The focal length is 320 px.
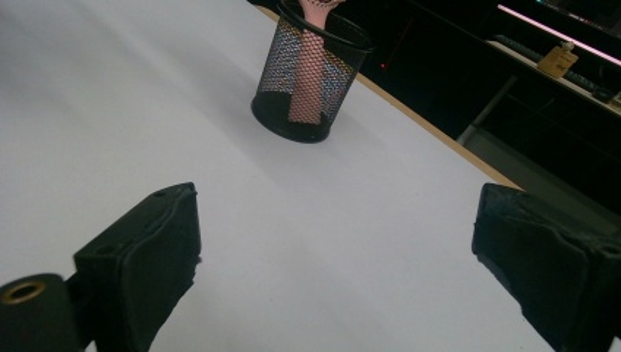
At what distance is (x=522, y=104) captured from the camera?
1481mm

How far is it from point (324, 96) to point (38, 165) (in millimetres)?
200

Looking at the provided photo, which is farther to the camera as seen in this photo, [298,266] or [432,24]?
[432,24]

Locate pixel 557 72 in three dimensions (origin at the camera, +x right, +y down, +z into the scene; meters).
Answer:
(0.830, -0.346, 1.060)

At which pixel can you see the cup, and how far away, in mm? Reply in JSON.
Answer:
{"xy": [312, 74], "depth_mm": 258}

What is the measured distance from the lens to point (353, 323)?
17.8cm

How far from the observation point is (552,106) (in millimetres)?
1421

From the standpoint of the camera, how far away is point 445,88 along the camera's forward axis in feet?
5.362

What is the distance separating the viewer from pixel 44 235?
14.9 cm

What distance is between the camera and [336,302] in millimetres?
183

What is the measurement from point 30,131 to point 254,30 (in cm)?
37.1

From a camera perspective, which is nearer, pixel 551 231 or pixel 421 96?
pixel 551 231

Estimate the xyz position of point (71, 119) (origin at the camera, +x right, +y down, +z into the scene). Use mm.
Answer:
(-158, -37, 209)

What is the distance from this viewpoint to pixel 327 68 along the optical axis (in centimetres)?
25.6

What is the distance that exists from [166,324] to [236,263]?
1.84 inches

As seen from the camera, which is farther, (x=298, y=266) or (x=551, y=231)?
(x=298, y=266)

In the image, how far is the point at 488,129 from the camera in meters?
1.584

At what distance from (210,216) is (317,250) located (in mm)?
71
